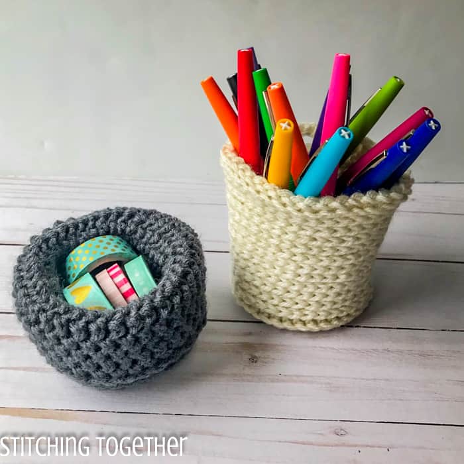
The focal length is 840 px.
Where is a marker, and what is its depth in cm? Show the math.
Pixel: (335, 109)
Endpoints: (326, 195), (342, 53)
Apparent span = √((342 - 326)² + (195 - 53)²) = 143 px
Real span ≈ 7.9 cm
Depth = focal length × real span / apparent span = 840 × 7.9 / 143 = 46.4 cm
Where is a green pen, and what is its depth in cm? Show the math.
Pixel: (372, 112)
Endpoints: (341, 162), (398, 77)
Apparent span = √((398 - 341)² + (162 - 77)²) = 102 px
Real span ≈ 5.9 cm
Depth = focal length × real span / apparent span = 840 × 5.9 / 102 = 48.6 cm
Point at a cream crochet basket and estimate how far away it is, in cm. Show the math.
Pixel: (304, 247)
Endpoints: (229, 217), (370, 273)
Apparent span = √((370 - 229)² + (273 - 217)²) = 152 px
Real span ≈ 9.0 cm
Depth = focal length × real span / apparent span = 840 × 9.0 / 152 = 49.7 cm
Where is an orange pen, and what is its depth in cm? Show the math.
Pixel: (288, 114)
Endpoints: (275, 82), (295, 184)
Apparent span = √((295 - 275)² + (184 - 82)²) = 104 px
Real span ≈ 5.7 cm
Depth = focal length × real span / apparent span = 840 × 5.7 / 104 = 46.0 cm
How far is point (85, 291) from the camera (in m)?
0.483
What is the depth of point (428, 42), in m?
0.632
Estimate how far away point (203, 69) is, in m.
0.645
